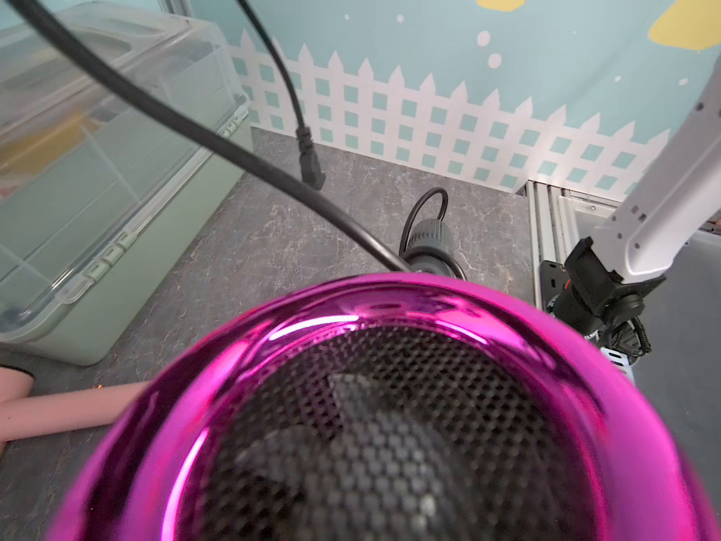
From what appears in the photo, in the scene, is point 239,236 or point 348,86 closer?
point 239,236

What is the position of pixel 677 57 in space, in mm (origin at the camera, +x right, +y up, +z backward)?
(475, 298, -394)

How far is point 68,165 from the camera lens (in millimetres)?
305

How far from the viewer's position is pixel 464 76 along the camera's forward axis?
51.2 cm

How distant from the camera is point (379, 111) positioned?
24.15 inches

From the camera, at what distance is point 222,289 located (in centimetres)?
44.6

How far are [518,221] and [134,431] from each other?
602 mm

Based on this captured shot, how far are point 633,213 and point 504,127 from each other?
0.364 meters

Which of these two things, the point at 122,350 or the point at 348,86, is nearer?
the point at 122,350

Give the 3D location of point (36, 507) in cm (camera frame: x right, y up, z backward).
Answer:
(-29.0, -20.1, -31.3)

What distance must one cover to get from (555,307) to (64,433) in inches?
23.13

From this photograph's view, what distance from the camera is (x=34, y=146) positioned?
28.6 centimetres

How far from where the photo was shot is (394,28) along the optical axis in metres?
0.498

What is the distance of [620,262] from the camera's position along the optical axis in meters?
0.274

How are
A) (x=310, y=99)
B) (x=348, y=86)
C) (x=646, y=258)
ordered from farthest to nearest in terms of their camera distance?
(x=310, y=99) > (x=348, y=86) > (x=646, y=258)

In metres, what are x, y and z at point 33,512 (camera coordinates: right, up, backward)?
(-0.291, -0.203, -0.312)

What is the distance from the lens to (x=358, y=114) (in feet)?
2.078

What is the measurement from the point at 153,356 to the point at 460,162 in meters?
0.612

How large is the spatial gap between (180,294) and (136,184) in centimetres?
14.2

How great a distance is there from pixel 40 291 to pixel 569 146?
0.761 meters

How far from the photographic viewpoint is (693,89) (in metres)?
0.412

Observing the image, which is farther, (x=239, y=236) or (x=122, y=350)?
(x=239, y=236)

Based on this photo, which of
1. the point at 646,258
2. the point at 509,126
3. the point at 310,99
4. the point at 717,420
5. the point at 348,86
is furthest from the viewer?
the point at 310,99
